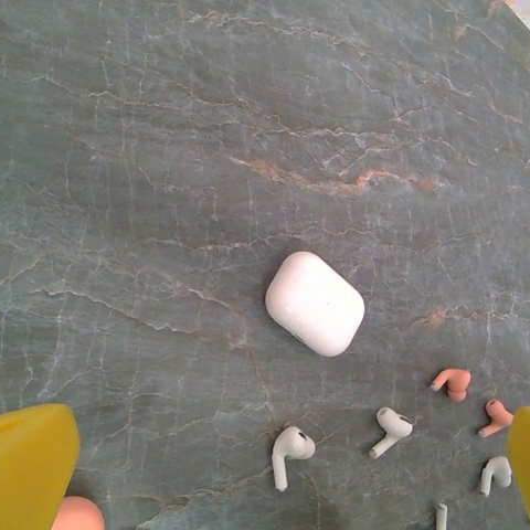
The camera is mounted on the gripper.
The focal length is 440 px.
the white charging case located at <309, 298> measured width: 58 mm
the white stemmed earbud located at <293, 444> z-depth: 227 mm
